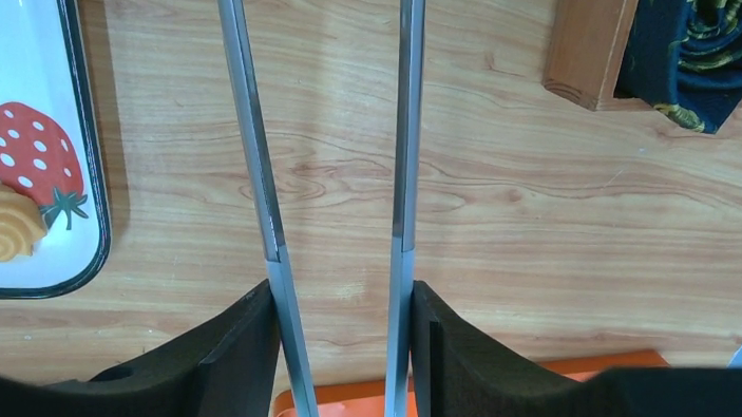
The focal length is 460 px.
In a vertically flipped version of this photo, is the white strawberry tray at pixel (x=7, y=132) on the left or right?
Left
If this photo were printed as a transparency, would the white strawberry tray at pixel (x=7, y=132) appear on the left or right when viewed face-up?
Left
